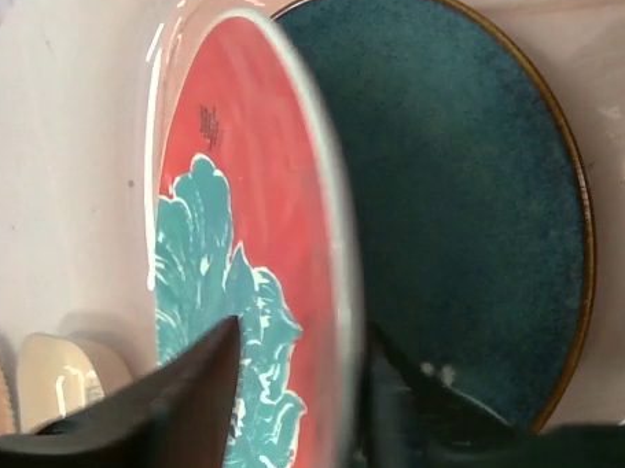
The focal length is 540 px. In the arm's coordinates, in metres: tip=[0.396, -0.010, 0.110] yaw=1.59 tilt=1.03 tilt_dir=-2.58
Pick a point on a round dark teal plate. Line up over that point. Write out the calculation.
Round dark teal plate: pixel (459, 147)
Spot straight below the gripper: (434, 307)
Gap right in the image ≈ 0.011 m
Gap up in the image ≈ 0.059 m
Image right, in the arm's axes = (cos(yaw), sin(yaw)) = (cos(1.59), sin(1.59)) = (-0.019, 1.000)
Image up, in the arm's axes = (-sin(yaw), cos(yaw)) = (-1.000, -0.019)
Move = gap right * image right + gap up * image up = 0.011 * (-0.019, 1.000) + 0.059 * (-1.000, -0.019) = (-0.059, 0.010) m
Target = tip + move = (0.396, -0.010) + (-0.059, 0.010) = (0.337, 0.000) m
Length of the move = sqrt((-0.059)^2 + 0.010^2) = 0.060 m
Lined up to begin with (within 0.02 m)? 0.060 >= 0.02, so no
